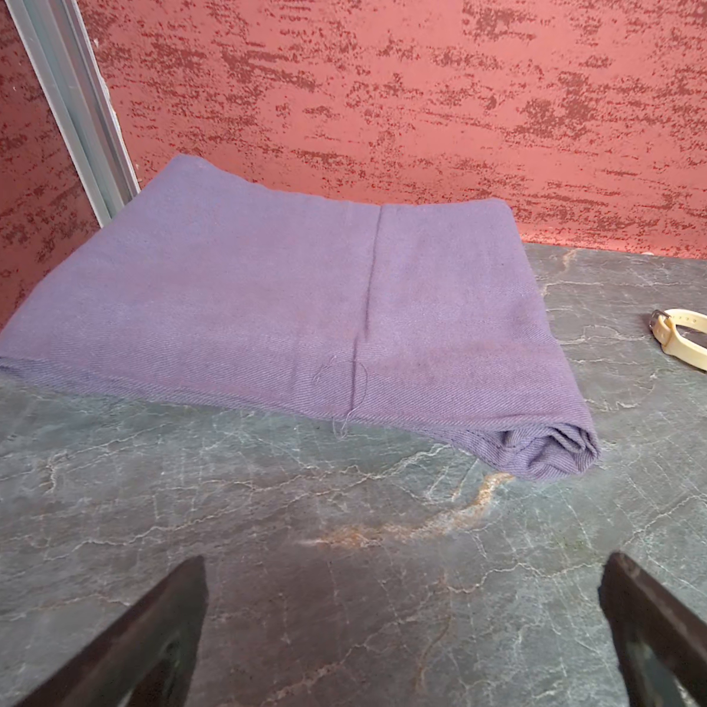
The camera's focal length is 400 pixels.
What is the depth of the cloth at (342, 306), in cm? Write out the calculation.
Real span ≈ 32.4 cm
Edges: (71, 255), (560, 347)
Span in the image = √((560 − 71)² + (347 − 255)²) = 498 px
Distance = focal length × real span / span in the image = 400 × 32.4 / 498 = 26.0 cm
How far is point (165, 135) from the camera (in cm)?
38.8
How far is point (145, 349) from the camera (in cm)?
22.4
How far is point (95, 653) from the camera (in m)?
0.067
